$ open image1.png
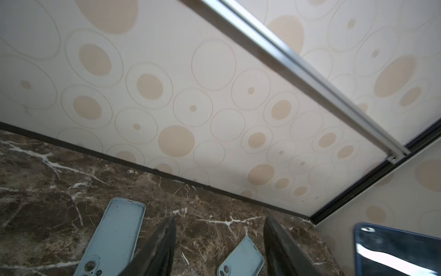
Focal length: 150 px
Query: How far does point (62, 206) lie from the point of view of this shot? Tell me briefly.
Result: Depth: 0.289 m.
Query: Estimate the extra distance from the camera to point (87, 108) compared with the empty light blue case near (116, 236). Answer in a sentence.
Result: That's about 0.074 m.
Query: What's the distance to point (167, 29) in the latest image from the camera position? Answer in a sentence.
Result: It's roughly 0.312 m from the lens.
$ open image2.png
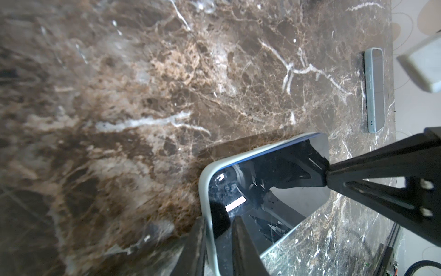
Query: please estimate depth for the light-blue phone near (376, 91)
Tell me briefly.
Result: Roughly 0.294 m from the viewpoint.
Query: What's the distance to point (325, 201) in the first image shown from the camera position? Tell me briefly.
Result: Estimated at 0.725 m.
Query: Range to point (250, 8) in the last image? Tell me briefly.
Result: Approximately 0.126 m.
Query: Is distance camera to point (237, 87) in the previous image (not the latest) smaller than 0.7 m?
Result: yes
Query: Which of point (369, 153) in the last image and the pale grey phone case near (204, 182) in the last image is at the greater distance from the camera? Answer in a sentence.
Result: It's point (369, 153) in the last image.
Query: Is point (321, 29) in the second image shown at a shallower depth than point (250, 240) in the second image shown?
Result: no
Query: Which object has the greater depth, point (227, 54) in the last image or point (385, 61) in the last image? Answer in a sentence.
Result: My answer is point (385, 61) in the last image.
